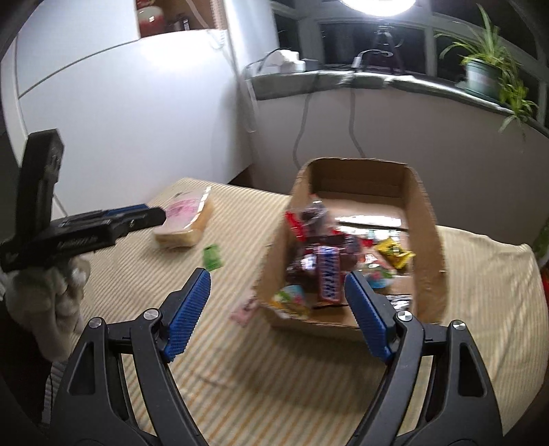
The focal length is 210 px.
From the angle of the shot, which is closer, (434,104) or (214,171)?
(434,104)

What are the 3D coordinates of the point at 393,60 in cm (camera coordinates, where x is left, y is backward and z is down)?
(-34.4, -41.8, -45.7)

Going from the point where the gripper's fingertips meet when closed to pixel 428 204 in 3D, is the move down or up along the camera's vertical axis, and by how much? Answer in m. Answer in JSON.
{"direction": "up", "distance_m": 0.051}

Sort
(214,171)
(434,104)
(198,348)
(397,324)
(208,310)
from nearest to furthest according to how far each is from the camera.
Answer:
(397,324), (198,348), (208,310), (434,104), (214,171)

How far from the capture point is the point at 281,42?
2.845 feet

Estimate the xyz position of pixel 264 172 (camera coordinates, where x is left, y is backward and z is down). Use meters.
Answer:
(0.042, -0.773, -0.165)

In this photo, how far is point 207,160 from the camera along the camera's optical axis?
1.974ft

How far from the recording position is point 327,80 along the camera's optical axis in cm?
46.6

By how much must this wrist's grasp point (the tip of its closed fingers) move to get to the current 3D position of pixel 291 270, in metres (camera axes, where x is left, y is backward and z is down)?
(-0.016, -0.102, 0.024)

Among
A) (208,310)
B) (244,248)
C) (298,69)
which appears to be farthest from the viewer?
(298,69)

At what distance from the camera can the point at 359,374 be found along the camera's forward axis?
0.473 ft

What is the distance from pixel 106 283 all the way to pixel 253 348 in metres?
0.28

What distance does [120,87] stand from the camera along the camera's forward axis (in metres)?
0.30

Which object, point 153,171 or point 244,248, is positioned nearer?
point 244,248

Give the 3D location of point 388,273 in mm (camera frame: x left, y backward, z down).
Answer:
(-119, -196, 61)

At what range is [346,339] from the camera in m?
0.16

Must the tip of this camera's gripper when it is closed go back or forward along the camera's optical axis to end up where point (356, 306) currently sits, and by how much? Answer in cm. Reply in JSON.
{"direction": "back", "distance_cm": 3.7}

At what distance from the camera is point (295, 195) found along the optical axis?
10.75 inches

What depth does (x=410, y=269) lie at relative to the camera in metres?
0.21

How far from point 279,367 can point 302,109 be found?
1.965 ft

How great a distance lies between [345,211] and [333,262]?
137mm

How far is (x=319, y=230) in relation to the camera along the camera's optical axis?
0.787 ft

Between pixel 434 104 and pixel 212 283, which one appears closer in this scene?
pixel 212 283

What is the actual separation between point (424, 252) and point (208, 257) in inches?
11.03

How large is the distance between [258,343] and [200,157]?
0.53 meters

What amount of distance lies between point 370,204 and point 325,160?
0.10 metres

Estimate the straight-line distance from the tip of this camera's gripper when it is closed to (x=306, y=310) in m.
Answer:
0.09
